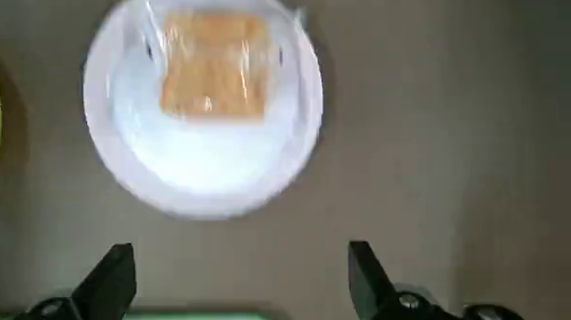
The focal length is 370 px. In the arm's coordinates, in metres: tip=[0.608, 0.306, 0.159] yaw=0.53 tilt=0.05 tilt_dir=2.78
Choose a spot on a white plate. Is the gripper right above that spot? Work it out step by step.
White plate: pixel (115, 59)
Spot straight below the gripper: (261, 168)
Error right in the image ≈ -0.116 m
Error up in the image ≈ 0.089 m
Image right, in the arm's axes = (cos(yaw), sin(yaw)) = (cos(0.53), sin(0.53)) = (0.863, 0.506)
Image up, in the arm's axes = (-sin(yaw), cos(yaw)) = (-0.506, 0.863)
Move = error right × image right + error up × image up = -0.116 × (0.863, 0.506) + 0.089 × (-0.506, 0.863) = (-0.145, 0.018) m
Target = tip + move = (0.608, 0.306) + (-0.145, 0.018) = (0.463, 0.324) m
Length of the move = √((-0.145)² + 0.018²) = 0.146 m
Lined up (within 0.02 m)? 0.146 ≥ 0.02, so no
